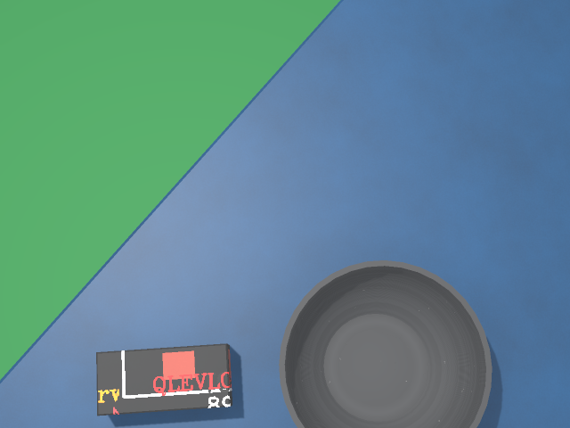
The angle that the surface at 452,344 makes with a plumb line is 39°.
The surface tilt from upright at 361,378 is 90°.
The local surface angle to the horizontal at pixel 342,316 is 37°.
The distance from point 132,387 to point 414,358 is 157 millimeters.
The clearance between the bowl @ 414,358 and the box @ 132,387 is 29 millimeters.
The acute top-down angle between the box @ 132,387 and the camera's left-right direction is 4°.
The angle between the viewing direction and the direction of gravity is 12°.
